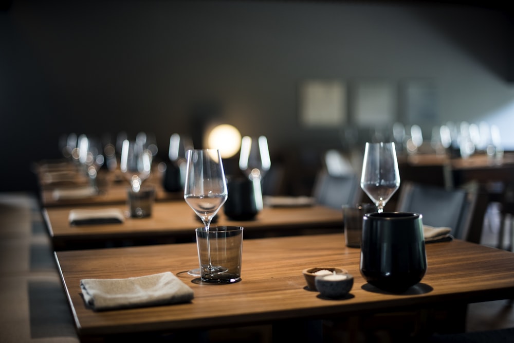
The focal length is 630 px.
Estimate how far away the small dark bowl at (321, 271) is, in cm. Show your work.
Edge pixels: (308, 288), (341, 269)
True size ≈ 7.1 cm
Size in pixels = √((341 - 308)² + (288 - 269)²) = 38 px
Distance = focal length × true size / size in pixels = 630 × 7.1 / 38 = 117.7 cm
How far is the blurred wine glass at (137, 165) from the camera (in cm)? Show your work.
Edge pixels: (137, 142), (134, 192)
True size ≈ 21.1 cm
Size in pixels = √((137 - 134)² + (192 - 142)²) = 50 px
Distance = focal length × true size / size in pixels = 630 × 21.1 / 50 = 265.9 cm
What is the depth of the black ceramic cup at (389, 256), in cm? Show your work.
Edge pixels: (393, 212), (393, 291)
True size ≈ 14.2 cm
Size in pixels = 291 - 212 = 79 px
Distance = focal length × true size / size in pixels = 630 × 14.2 / 79 = 113.2 cm
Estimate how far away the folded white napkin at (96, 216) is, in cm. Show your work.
Edge pixels: (68, 218), (124, 216)
True size ≈ 19.5 cm
Size in pixels = √((124 - 68)² + (218 - 216)²) = 56 px
Distance = focal length × true size / size in pixels = 630 × 19.5 / 56 = 219.4 cm
